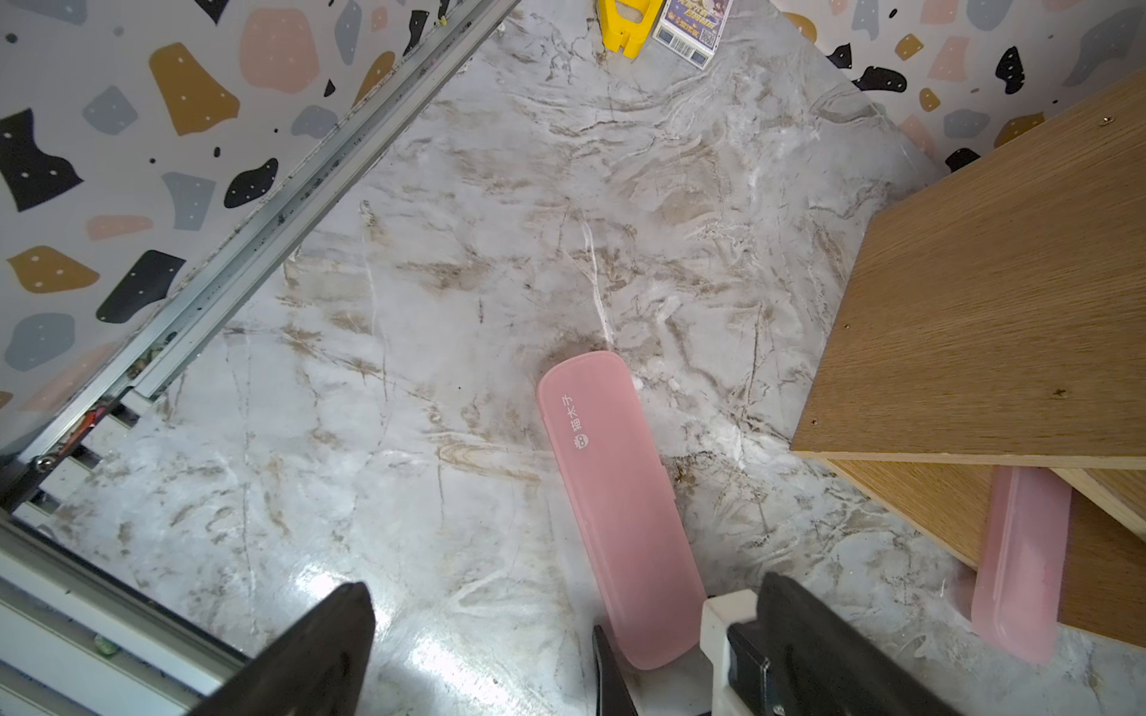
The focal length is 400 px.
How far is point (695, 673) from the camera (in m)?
0.306
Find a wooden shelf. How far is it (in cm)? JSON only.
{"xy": [992, 309], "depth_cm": 26.1}
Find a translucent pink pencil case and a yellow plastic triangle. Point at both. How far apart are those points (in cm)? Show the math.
Translucent pink pencil case: pixel (619, 514), depth: about 29.1 cm
Yellow plastic triangle: pixel (624, 24), depth: about 36.2 cm
Difference in the image plane: about 39.0 cm
Depth difference = 36.2 - 29.1 = 7.1 cm
Distance = sqrt(difference in the image plane^2 + depth difference^2) = sqrt(39.0^2 + 7.1^2) = 39.6 cm
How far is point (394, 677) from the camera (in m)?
0.259
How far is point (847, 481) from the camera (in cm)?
36.8
